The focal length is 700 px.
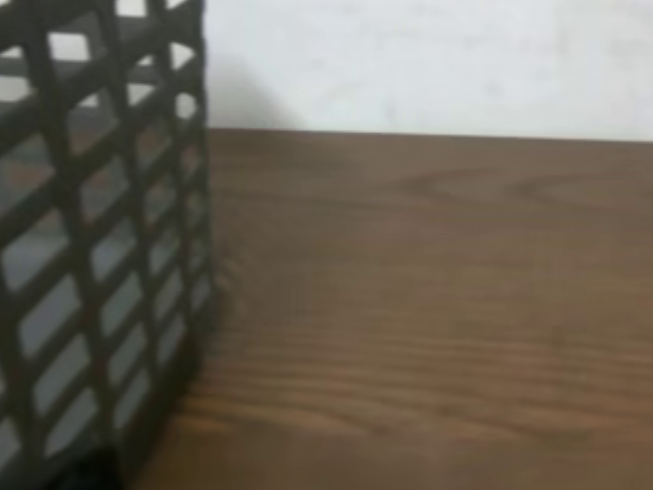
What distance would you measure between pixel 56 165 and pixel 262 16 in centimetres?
42.4

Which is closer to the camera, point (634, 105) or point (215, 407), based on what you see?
point (215, 407)

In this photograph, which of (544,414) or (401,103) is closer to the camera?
(544,414)

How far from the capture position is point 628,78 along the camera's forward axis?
21.89 inches

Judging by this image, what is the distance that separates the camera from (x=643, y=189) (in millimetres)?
503

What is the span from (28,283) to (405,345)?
0.21 metres

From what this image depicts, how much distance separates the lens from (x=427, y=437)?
317mm

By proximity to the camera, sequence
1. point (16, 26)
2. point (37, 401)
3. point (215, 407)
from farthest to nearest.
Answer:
1. point (215, 407)
2. point (37, 401)
3. point (16, 26)

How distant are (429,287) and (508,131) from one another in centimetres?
24.8

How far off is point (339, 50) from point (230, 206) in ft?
0.58

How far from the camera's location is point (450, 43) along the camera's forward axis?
0.57 metres

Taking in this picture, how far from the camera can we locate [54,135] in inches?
7.93

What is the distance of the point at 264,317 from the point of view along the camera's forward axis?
0.40 meters

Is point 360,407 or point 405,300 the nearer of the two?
point 360,407

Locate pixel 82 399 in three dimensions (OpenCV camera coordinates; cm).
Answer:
(-7.4, 4.8, 23.6)

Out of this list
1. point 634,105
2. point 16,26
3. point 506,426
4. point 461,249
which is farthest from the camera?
point 634,105

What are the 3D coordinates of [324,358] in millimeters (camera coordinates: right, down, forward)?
(1, 59, 370)

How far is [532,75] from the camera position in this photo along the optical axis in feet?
1.88

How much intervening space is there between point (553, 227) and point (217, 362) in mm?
239

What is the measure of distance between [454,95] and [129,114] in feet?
1.33

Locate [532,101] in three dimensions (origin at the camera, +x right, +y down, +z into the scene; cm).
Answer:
(17.9, -12.5, 58.4)

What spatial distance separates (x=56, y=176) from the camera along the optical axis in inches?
8.07

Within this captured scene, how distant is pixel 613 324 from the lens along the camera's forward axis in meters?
0.37
